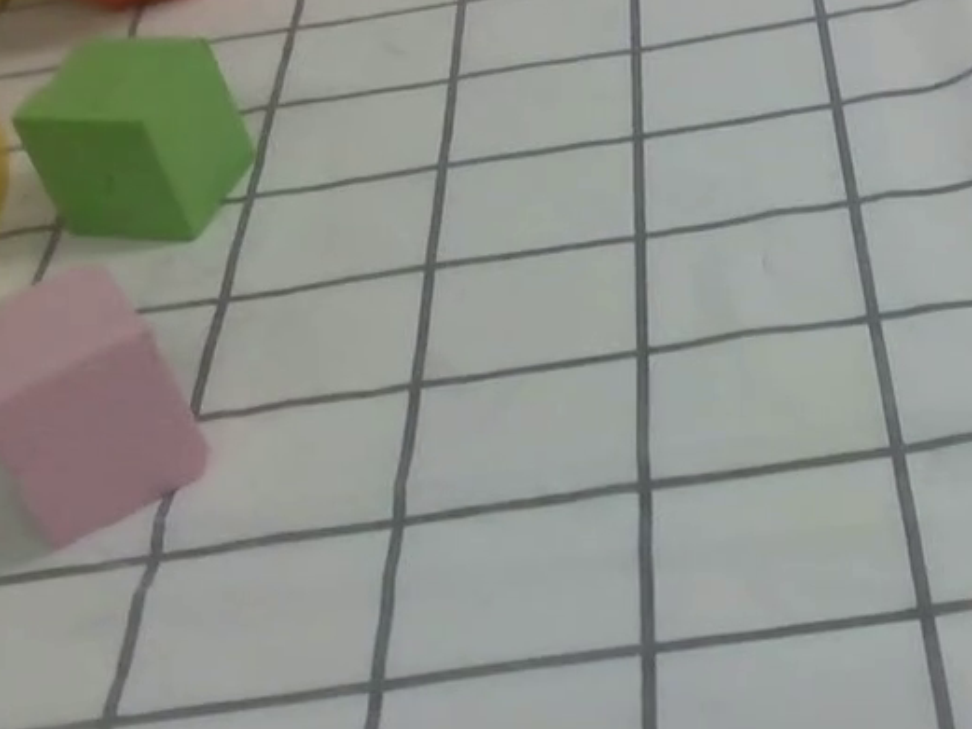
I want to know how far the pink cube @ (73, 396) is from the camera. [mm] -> approximately 322 mm
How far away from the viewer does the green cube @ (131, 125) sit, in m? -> approximately 0.389 m
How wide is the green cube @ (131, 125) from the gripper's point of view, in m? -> approximately 0.049 m
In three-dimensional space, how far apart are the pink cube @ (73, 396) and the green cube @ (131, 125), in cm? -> approximately 9.4 cm
